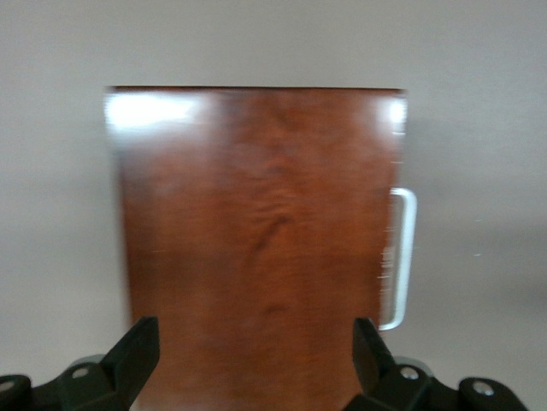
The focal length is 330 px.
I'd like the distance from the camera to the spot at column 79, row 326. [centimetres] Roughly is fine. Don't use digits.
Fifty-eight centimetres
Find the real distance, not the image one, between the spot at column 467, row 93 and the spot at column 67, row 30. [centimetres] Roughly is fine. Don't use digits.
Fifty-nine centimetres
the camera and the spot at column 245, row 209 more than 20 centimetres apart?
Yep
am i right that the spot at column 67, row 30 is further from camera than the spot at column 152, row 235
Yep
